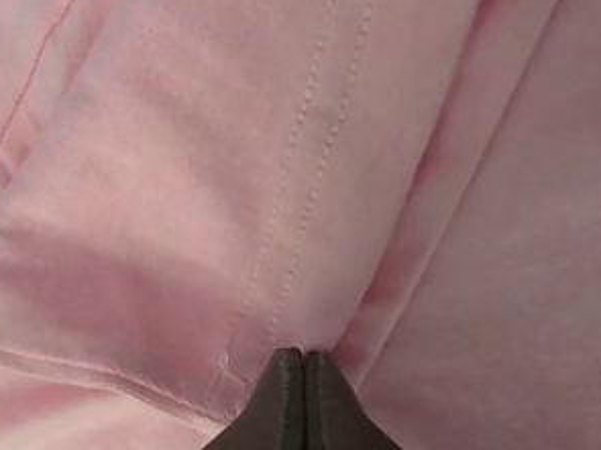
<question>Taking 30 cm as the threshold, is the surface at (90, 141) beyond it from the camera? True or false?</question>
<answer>false</answer>
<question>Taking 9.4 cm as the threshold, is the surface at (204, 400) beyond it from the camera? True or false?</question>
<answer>true</answer>
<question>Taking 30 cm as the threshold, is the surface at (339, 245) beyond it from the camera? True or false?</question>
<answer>false</answer>
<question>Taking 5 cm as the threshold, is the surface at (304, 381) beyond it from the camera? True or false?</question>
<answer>true</answer>
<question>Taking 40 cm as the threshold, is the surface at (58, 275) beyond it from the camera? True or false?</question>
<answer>false</answer>
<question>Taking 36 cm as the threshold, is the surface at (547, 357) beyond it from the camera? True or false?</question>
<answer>false</answer>
